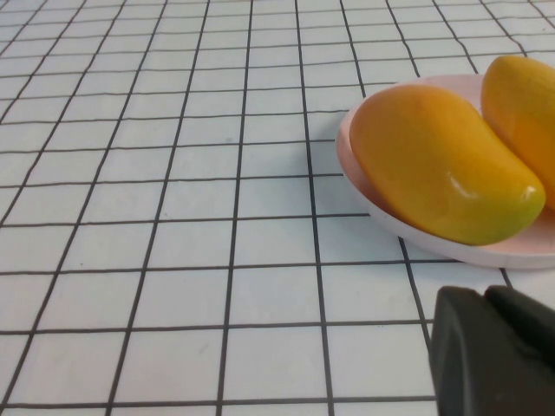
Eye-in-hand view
Query: How far from point (152, 49) is point (525, 170)? In cm, please.
Result: 37.1 cm.
Query: How far does the mango near (442, 165) lie from the point of view of this shot? In cm, please.
Result: 25.9 cm.
Query: closer one? point (144, 78) / the pink plate near (451, 247)
Result: The pink plate near (451, 247).
